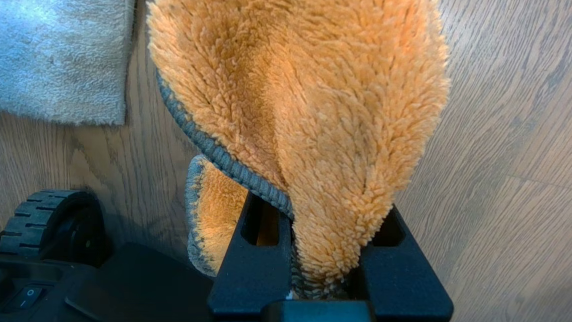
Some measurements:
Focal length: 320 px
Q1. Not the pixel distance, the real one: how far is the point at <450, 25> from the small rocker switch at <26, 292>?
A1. 0.570 metres.

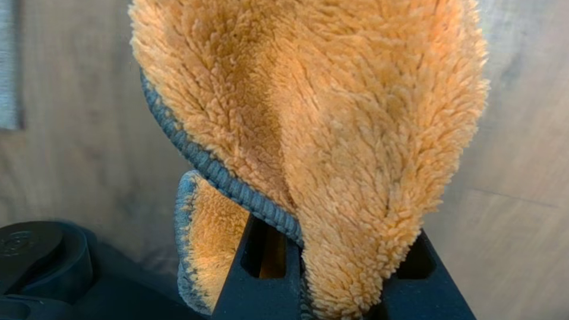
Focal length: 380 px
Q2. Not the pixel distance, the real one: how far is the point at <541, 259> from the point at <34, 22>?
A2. 0.669 metres.

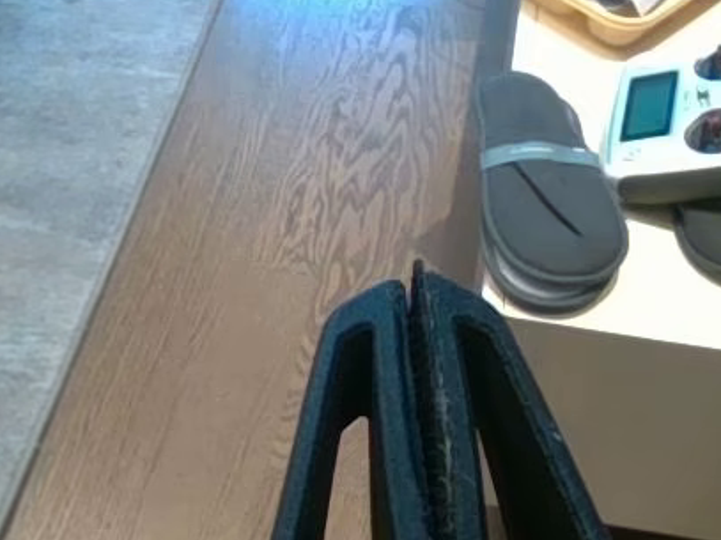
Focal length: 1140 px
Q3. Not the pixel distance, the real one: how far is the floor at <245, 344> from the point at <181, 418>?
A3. 0.136 metres.

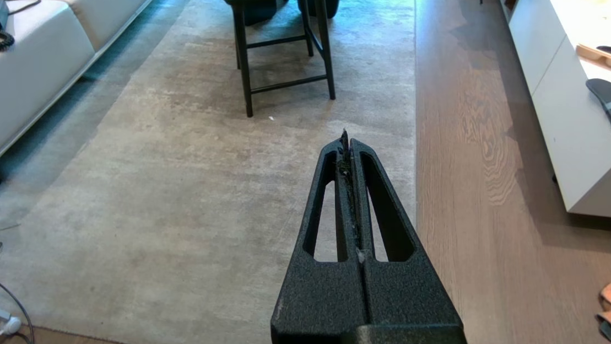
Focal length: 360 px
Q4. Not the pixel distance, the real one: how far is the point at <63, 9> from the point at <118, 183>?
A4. 0.816 metres.

